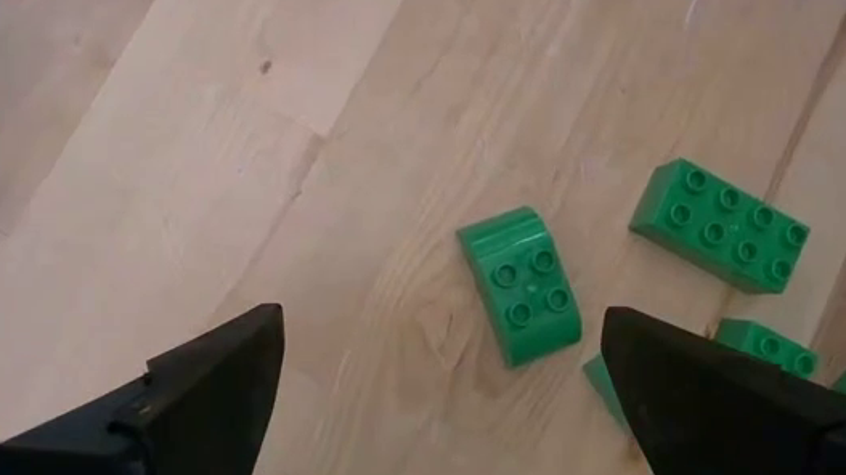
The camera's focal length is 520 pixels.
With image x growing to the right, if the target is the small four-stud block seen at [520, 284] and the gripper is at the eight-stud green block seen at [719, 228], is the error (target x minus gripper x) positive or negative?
negative

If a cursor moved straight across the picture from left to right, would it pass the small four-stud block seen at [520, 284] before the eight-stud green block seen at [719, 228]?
yes

